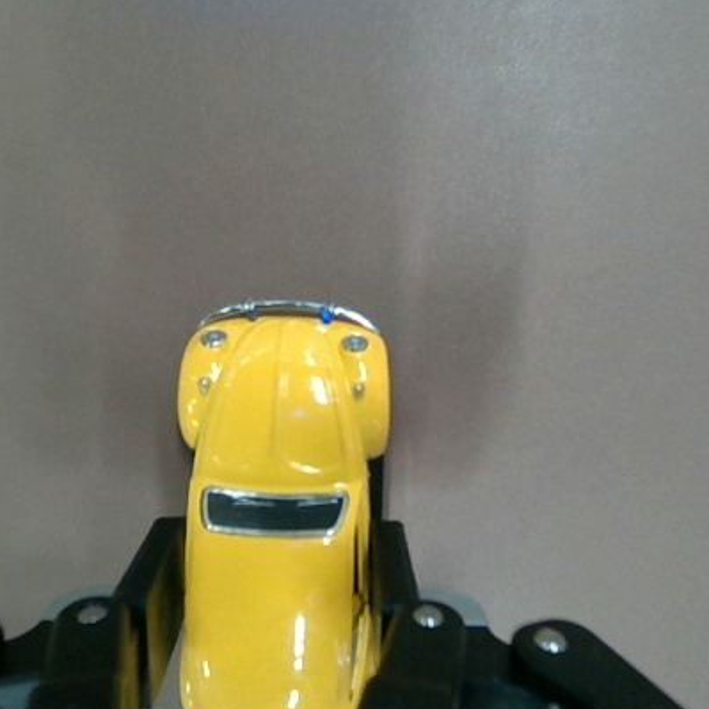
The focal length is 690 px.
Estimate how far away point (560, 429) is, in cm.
16.7
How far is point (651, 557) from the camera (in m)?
0.17
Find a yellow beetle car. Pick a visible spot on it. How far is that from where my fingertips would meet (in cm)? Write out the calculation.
Where the fingertips would meet: at (282, 558), depth ≈ 16.4 cm
Yellow beetle car: at (285, 377), depth ≈ 13.6 cm
Ahead = object depth - fingertip depth = 13.6 - 16.4 = -2.8 cm
Right of the fingertips ≈ 0.2 cm
Down from the fingertips ≈ -4.6 cm
Total distance = √(ahead² + right² + down²) = √((-2.8)² + 0.2² + (-4.6)²) = 5.4 cm
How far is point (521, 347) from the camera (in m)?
0.17
